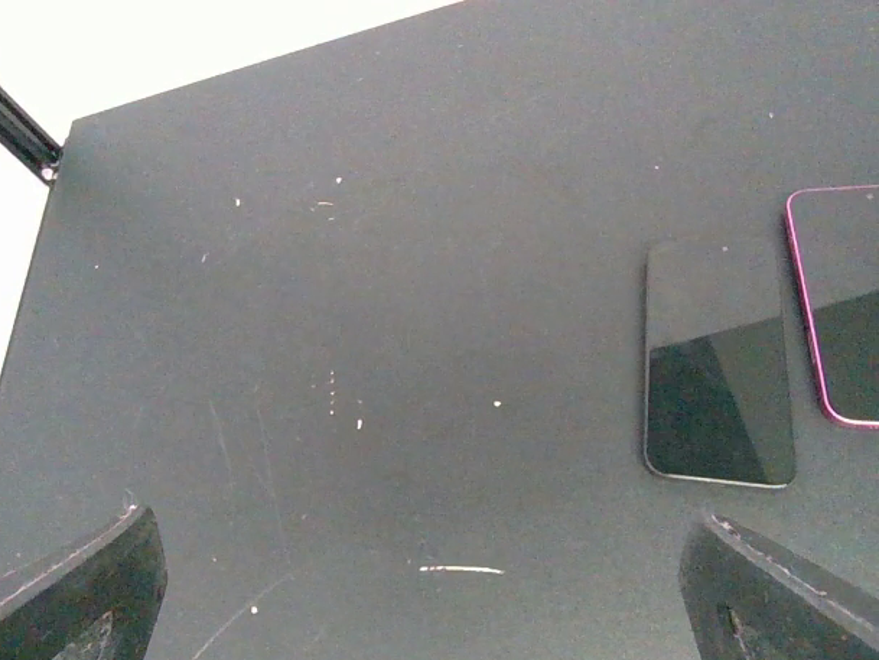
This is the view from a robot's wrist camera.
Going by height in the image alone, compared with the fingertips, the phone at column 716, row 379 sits higher.
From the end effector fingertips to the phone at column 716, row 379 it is 26.1cm.
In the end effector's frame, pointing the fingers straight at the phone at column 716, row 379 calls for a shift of 15.6cm right and 7.3cm down.
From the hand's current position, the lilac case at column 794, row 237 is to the right.
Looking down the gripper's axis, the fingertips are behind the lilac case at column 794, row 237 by 25.4cm.
